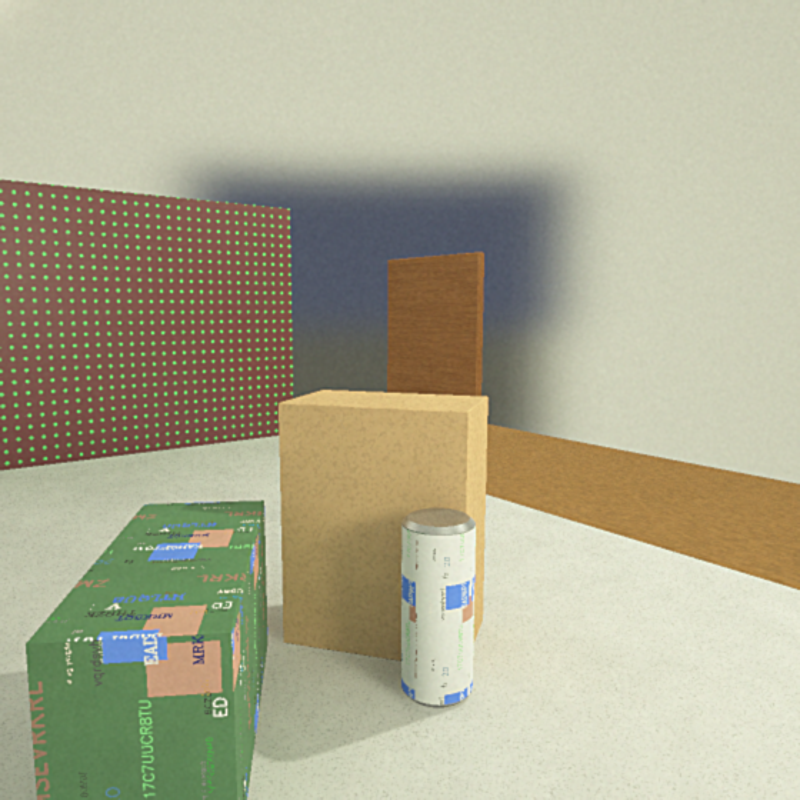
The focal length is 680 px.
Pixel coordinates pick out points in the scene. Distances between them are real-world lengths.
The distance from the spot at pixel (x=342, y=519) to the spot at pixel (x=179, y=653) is 0.226 metres.
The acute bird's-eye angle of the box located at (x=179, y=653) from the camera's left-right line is 83°.
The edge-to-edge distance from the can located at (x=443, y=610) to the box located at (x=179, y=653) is 0.103 metres.
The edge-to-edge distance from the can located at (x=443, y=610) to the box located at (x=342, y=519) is 0.005 metres.
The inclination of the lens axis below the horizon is 8°.
